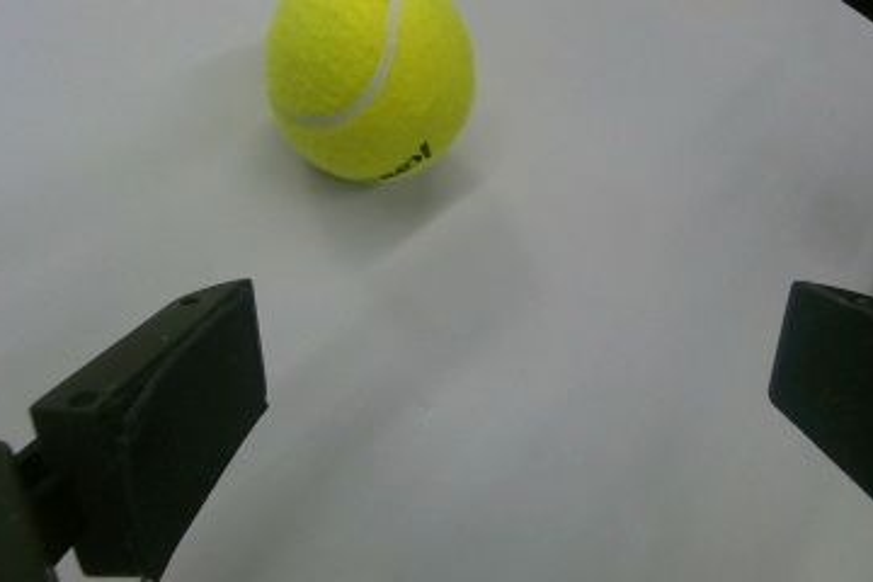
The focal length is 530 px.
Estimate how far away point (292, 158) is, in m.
0.189
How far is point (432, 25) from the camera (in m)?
0.144
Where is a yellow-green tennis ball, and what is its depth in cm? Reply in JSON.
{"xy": [369, 56], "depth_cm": 13.8}
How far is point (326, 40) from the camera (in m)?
0.137
